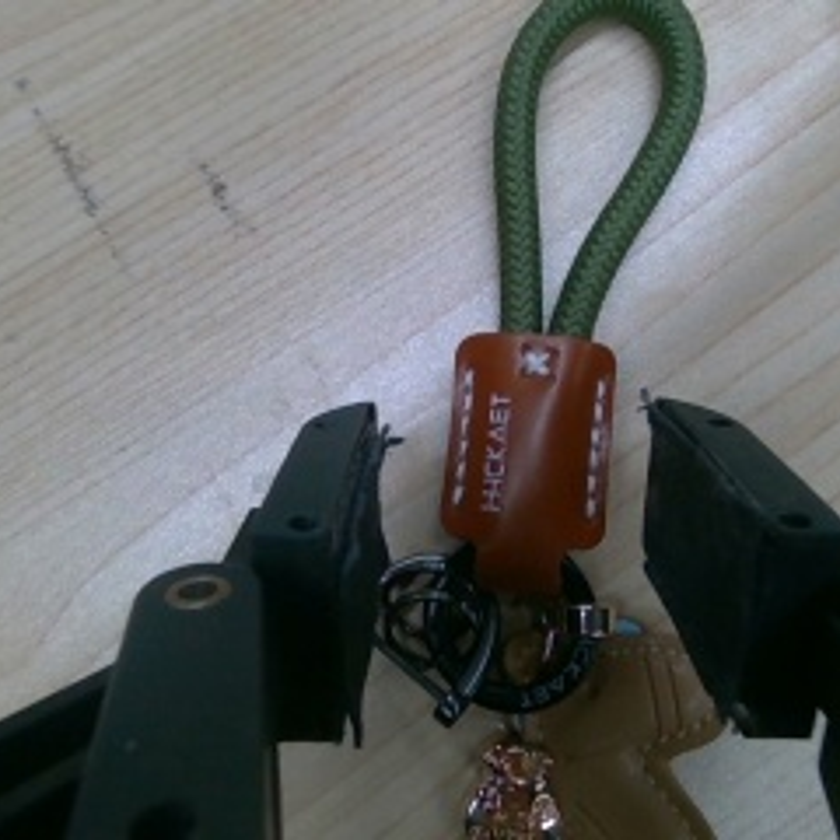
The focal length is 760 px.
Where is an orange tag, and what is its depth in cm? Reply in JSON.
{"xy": [533, 379], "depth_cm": 11.7}
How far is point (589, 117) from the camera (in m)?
0.132
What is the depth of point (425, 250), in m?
0.131
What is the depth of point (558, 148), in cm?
13.2
